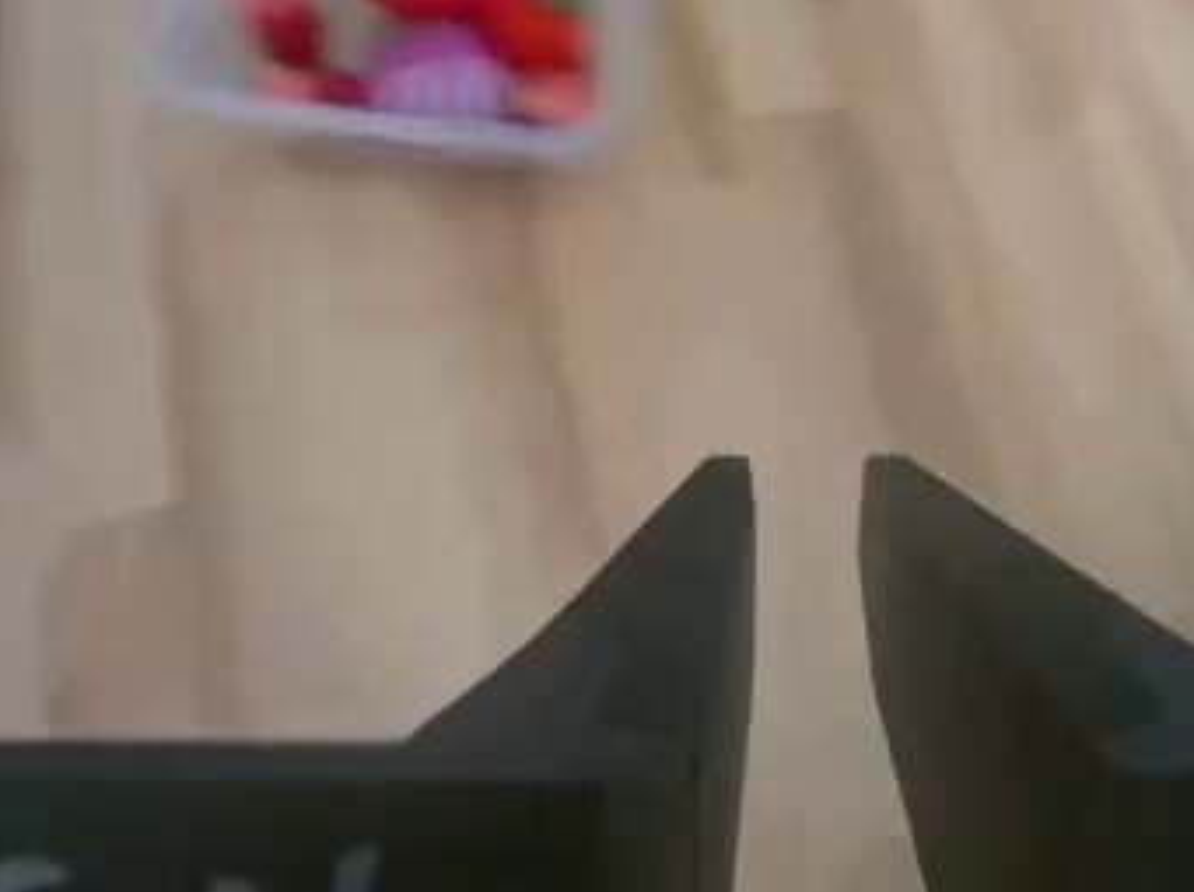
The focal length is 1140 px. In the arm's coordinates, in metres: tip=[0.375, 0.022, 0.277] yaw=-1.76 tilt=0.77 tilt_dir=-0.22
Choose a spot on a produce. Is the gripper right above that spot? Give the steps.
Produce: at (425, 12)
Going straight down, the gripper lands at: (717, 702)
Gap right in the image ≈ -0.113 m
Gap up in the image ≈ 0.240 m
Image right, in the arm's axes = (cos(yaw), sin(yaw)) = (cos(-1.76), sin(-1.76)) = (-0.188, -0.982)
Image up, in the arm's axes = (-sin(yaw), cos(yaw)) = (0.982, -0.188)
Move = gap right × image right + gap up × image up = -0.113 × (-0.188, -0.982) + 0.240 × (0.982, -0.188) = (0.257, 0.066) m
Goal = tip + move = (0.375, 0.022) + (0.257, 0.066) = (0.632, 0.088) m
Length of the move = √(0.257² + 0.066²) = 0.265 m
Lined up (within 0.02 m)? 0.265 ≥ 0.02, so no
